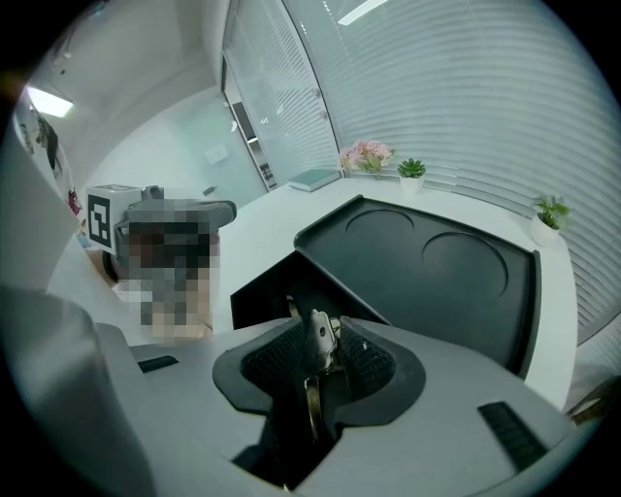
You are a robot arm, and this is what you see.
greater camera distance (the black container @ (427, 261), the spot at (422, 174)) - The spot at (422, 174)
